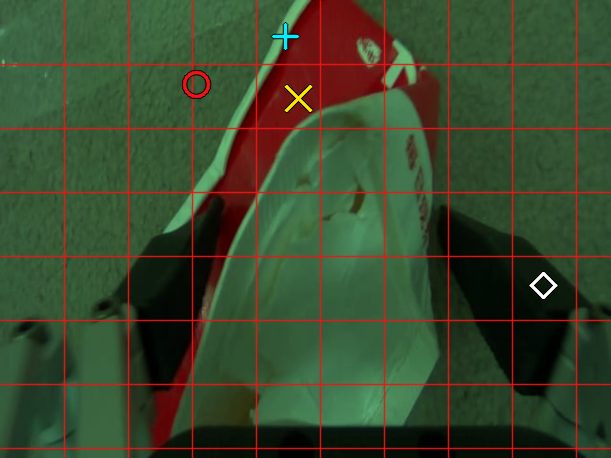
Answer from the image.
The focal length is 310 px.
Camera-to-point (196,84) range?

About 14.6 centimetres

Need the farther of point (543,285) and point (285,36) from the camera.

Point (285,36)

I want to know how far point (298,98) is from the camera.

About 13.0 centimetres

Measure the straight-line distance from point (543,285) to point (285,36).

About 11.3 centimetres

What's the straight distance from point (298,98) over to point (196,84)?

About 5.1 centimetres

